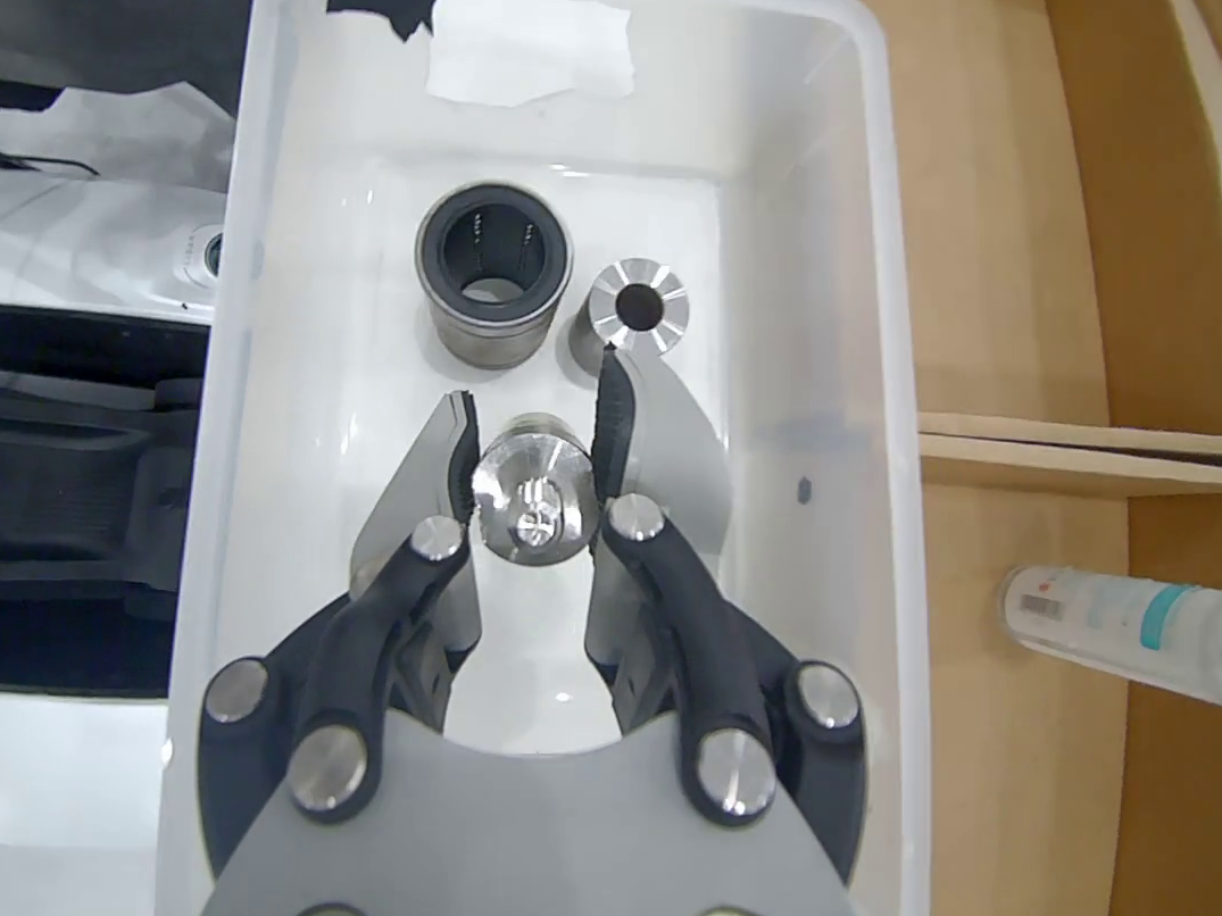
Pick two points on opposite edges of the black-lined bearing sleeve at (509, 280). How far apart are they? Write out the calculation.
True size ~ 5.0 cm
Edge pixels: (415, 249), (560, 298)
Size in pixels = sqrt((560 - 415)**2 + (298 - 249)**2) = 153 px
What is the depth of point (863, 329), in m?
0.171
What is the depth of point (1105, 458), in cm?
19.3
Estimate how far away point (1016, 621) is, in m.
0.237
